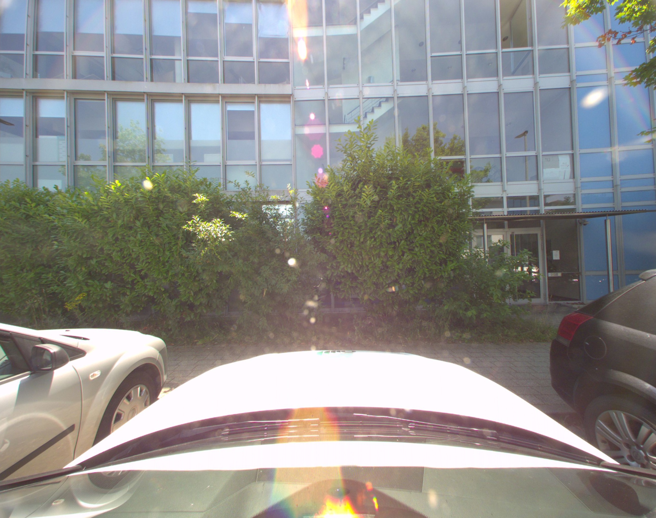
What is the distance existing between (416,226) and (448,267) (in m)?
0.86

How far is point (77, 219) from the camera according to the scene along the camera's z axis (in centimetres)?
418

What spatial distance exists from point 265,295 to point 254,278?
39 centimetres

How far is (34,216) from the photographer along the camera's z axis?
15.8 ft

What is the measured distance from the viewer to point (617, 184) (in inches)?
322

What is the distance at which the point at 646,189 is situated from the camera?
814cm

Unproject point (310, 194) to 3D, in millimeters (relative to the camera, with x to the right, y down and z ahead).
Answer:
(-424, -1175, 4636)

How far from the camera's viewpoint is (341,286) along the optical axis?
15.1 ft

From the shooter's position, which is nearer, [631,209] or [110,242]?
[110,242]

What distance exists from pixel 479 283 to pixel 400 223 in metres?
2.21

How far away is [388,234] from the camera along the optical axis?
4278 mm

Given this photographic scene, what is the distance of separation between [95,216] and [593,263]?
13.5 m

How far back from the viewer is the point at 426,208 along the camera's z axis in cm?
416

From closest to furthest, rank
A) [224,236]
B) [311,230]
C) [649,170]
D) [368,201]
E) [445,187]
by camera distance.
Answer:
[224,236]
[368,201]
[445,187]
[311,230]
[649,170]

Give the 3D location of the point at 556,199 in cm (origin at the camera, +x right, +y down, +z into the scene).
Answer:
(831, -213, 909)

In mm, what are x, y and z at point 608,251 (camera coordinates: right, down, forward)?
(7464, -167, 6642)

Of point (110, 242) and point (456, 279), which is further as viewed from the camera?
point (456, 279)

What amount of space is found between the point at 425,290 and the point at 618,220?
8.65m

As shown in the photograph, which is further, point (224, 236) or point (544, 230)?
point (544, 230)

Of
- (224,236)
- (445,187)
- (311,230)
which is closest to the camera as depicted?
(224,236)

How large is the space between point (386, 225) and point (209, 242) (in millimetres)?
3026

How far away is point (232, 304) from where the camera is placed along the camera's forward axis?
5.01 m

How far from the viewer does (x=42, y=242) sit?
4741 millimetres
